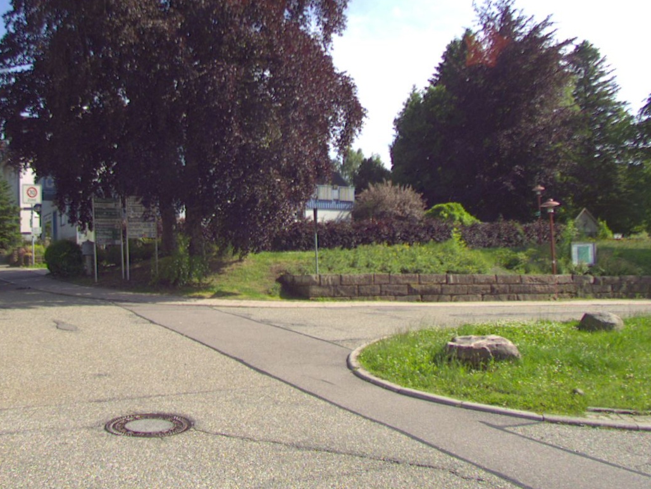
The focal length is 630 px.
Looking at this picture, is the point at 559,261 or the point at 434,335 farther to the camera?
the point at 559,261

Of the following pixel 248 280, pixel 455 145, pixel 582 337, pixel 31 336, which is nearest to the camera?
pixel 31 336

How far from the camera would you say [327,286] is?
18.9 meters

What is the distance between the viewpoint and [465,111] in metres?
68.2

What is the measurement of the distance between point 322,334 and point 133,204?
11744mm

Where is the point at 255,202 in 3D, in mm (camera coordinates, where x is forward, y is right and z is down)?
(17768, -1996, -1159)

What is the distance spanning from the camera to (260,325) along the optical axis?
11.3 metres

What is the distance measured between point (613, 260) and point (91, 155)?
20.9m

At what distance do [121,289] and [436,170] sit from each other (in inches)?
2156

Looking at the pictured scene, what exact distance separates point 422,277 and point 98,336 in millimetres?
13113

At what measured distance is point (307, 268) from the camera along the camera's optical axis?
20804 mm

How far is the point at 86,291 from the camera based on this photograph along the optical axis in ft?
55.2

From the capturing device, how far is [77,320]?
11.0 metres

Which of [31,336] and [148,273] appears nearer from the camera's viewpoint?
[31,336]

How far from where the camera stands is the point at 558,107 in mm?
67960

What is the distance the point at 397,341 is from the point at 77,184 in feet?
50.3

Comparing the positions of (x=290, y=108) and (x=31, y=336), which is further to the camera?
(x=290, y=108)

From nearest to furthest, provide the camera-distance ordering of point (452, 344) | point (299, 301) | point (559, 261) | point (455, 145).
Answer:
1. point (452, 344)
2. point (299, 301)
3. point (559, 261)
4. point (455, 145)

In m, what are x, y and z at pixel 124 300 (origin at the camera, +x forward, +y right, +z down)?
(15.24, -5.02, 1.36)

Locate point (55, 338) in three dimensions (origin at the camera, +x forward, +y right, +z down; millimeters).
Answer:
(9063, -4065, 1383)

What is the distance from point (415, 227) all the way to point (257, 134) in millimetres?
23098

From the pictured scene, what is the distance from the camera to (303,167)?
19.0 metres

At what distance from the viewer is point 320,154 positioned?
22046mm
